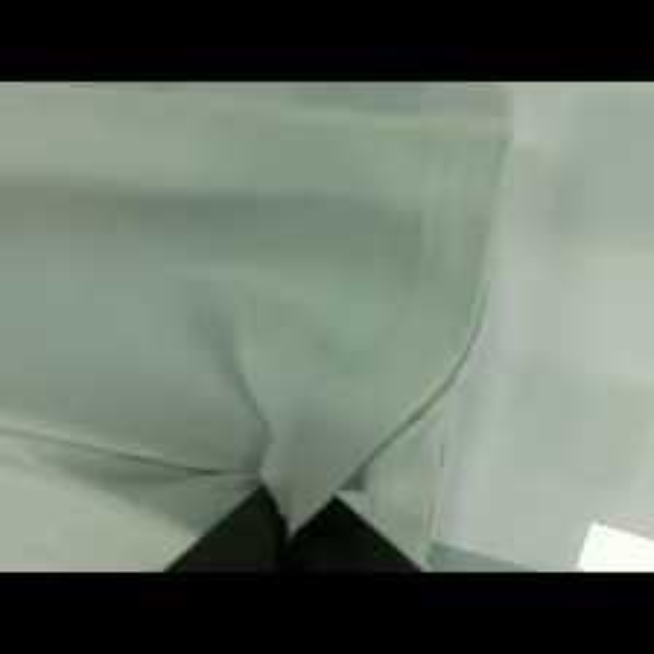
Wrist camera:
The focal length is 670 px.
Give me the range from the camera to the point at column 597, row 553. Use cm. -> 24.2
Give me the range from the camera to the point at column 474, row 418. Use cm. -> 23.9
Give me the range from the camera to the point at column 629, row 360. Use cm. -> 21.0
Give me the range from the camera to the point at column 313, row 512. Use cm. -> 16.5
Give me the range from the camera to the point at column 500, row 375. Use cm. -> 22.9
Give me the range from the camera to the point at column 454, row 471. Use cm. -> 25.0
